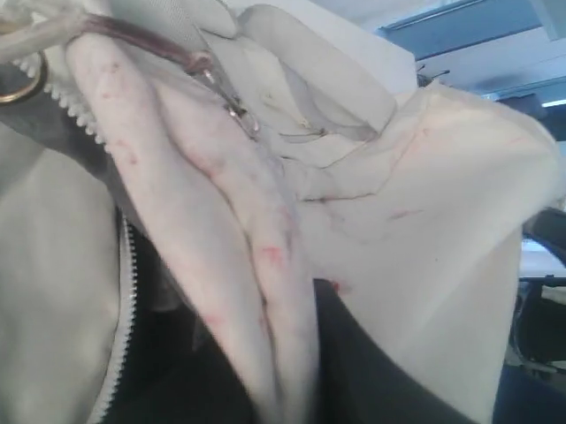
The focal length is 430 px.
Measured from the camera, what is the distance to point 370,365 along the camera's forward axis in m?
0.08

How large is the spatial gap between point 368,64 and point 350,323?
58.8 centimetres

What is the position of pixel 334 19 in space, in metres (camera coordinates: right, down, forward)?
(0.069, -0.226, 0.572)

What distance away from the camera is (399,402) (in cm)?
6.6

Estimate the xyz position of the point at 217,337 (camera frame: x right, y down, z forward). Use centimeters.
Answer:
(-1.2, 2.8, 8.4)

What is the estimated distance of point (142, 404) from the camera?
6.3 cm

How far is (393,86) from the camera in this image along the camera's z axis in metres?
0.69

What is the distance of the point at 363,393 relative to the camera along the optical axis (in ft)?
0.23

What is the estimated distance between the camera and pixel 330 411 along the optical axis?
3.04 inches

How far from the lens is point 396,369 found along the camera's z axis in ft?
0.25

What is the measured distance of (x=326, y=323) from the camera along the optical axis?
9.2cm

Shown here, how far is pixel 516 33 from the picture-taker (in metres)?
2.03

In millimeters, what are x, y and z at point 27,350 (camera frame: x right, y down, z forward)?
(-96, 59, 165)

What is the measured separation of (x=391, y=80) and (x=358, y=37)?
0.337ft
